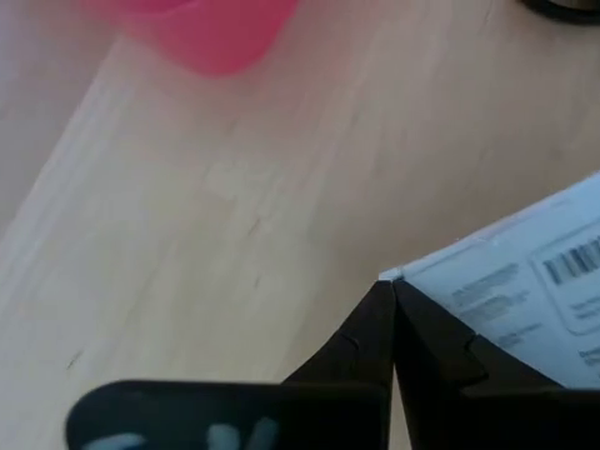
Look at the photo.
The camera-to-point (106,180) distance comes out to 5.1 in.
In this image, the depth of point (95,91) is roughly 5.2 in.
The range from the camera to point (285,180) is 4.8 in.
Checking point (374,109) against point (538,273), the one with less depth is point (538,273).
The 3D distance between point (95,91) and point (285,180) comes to 2.6 in.
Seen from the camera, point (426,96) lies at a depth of 4.6 in.
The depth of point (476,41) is 4.6 in.
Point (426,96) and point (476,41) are 0.9 in apart.
